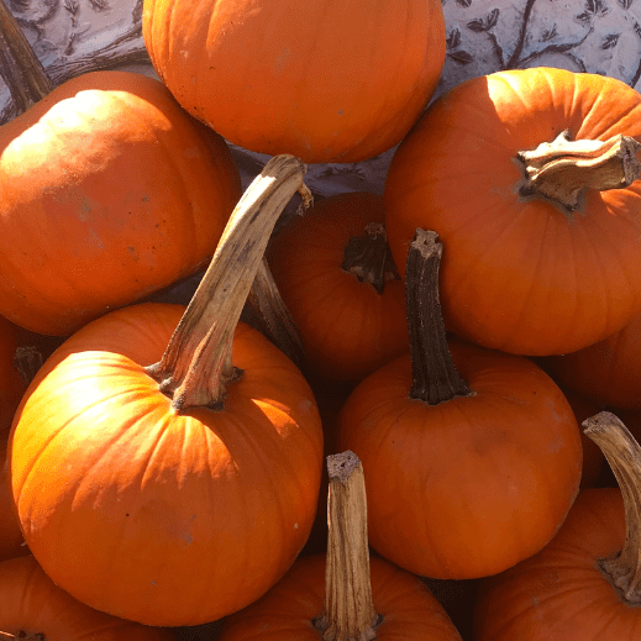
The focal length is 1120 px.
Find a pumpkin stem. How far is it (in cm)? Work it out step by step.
Position in the image: (225, 292)
Edge pixels: (175, 408), (284, 156)
Size in the image = sqrt((284 - 175)^2 + (408 - 156)^2) = 275 px
True size ≈ 17.8 cm
Distance = focal length * true size / size in the image = 1120 * 17.8 / 275 = 72.5 cm
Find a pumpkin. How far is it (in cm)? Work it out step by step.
Position in the image: (172, 445)
Edge pixels: (113, 611), (276, 159)
Size in the image = sqrt((276 - 113)^2 + (611 - 159)^2) = 480 px
True size ≈ 31.4 cm
Distance = focal length * true size / size in the image = 1120 * 31.4 / 480 = 73.3 cm
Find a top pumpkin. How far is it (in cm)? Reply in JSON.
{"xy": [542, 205], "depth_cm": 79.0}
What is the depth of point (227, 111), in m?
0.774
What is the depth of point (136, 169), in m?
0.788
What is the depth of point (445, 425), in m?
0.793
